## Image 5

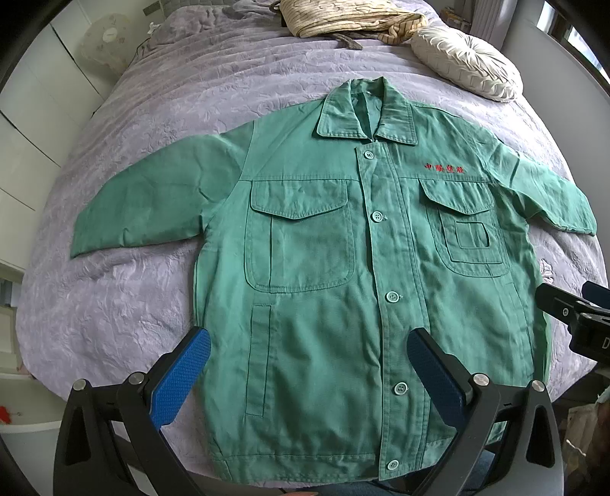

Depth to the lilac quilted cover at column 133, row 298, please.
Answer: 27.2 centimetres
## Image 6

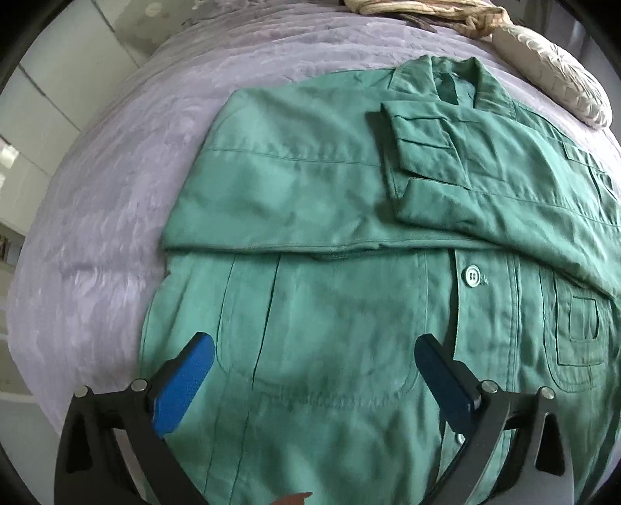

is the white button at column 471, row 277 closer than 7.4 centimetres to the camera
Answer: no
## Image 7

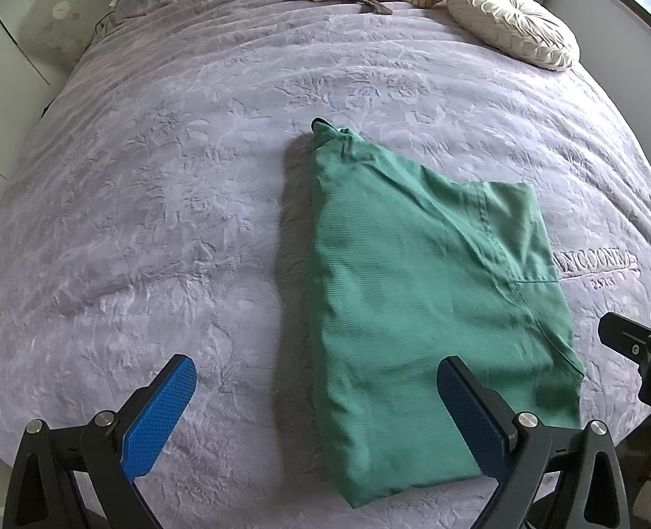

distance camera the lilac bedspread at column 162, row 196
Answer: 32.0 centimetres
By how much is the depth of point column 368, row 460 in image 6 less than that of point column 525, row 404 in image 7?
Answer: 7.9 centimetres
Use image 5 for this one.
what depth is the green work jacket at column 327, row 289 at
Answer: 26.3 centimetres
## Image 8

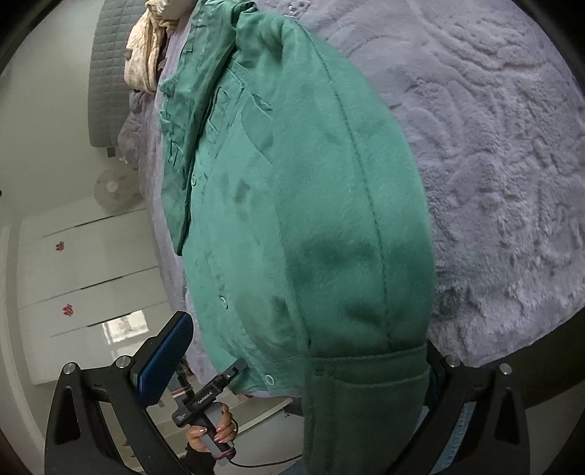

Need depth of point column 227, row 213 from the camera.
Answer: 19.6 centimetres
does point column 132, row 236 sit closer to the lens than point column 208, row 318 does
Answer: no
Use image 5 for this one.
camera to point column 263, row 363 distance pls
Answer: 24.0 centimetres
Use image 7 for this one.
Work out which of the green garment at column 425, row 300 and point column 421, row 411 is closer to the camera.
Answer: point column 421, row 411
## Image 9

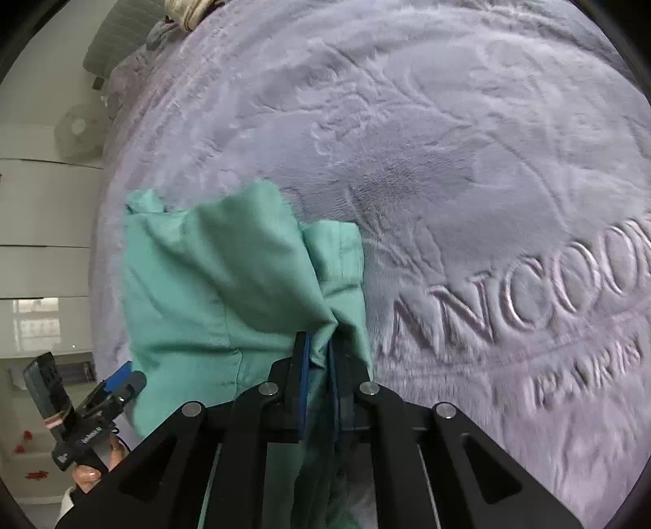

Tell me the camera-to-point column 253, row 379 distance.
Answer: 11.8 centimetres
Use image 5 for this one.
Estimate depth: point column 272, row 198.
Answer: 31.1 centimetres
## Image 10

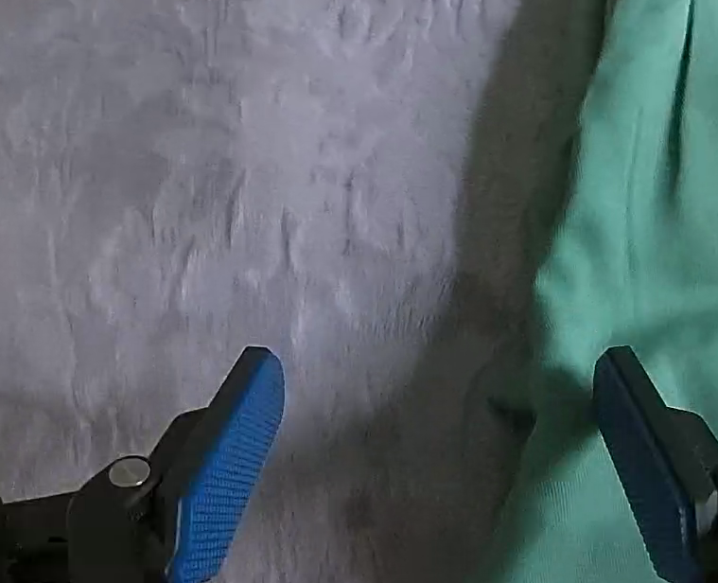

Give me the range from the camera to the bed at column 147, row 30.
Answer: 18.0 centimetres
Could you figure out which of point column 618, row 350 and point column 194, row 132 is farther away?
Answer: point column 194, row 132
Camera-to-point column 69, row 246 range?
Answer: 16.9 centimetres
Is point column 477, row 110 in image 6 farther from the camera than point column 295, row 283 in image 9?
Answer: yes
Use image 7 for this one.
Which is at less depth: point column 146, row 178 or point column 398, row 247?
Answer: point column 398, row 247
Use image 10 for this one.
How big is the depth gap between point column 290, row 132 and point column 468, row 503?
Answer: 2.7 centimetres
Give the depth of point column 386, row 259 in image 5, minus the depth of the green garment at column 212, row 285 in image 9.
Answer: 13.9 centimetres
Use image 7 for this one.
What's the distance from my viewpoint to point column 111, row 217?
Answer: 31.5 centimetres
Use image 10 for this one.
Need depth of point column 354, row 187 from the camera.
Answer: 15.2 centimetres
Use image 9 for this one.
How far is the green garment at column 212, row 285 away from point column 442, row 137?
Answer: 14.1 centimetres
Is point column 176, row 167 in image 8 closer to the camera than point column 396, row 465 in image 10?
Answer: no
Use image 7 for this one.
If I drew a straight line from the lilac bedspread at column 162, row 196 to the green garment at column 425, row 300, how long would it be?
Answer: 32.7 centimetres
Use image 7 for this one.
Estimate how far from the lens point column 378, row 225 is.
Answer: 25.3 centimetres
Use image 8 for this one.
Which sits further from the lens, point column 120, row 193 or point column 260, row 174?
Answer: point column 120, row 193
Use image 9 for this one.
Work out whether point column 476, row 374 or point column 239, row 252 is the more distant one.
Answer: point column 239, row 252
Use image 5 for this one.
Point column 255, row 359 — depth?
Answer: 24.2 centimetres
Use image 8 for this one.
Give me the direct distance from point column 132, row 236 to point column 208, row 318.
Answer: 216.1 centimetres
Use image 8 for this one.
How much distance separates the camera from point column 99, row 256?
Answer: 167.4 centimetres
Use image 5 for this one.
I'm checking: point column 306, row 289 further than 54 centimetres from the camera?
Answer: no
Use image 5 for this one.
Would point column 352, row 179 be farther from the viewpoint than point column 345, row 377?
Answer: yes
